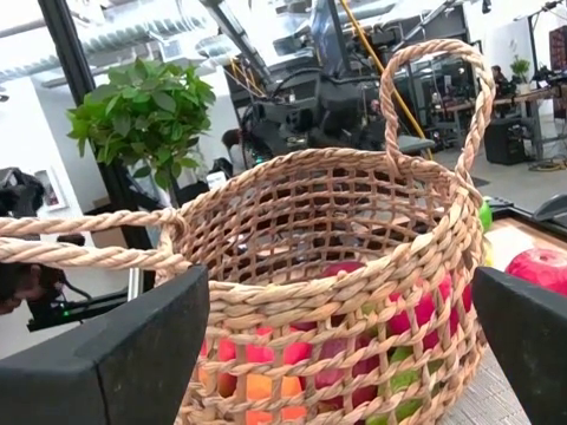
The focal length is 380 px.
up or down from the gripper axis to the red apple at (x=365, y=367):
Down.
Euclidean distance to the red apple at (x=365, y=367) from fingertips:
13.2 centimeters.
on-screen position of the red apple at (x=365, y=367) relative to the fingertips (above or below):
Below.
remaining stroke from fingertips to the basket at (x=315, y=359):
7.0 centimeters.
